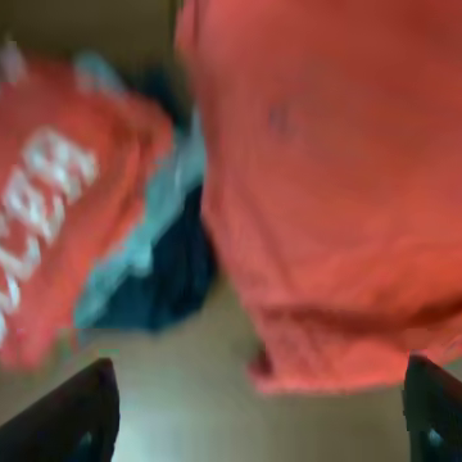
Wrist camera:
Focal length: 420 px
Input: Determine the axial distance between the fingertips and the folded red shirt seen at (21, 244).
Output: Roughly 23.2 cm ahead of the tips.
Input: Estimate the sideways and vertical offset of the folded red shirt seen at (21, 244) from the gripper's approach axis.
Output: It's 20.2 cm to the left and 8.8 cm down.
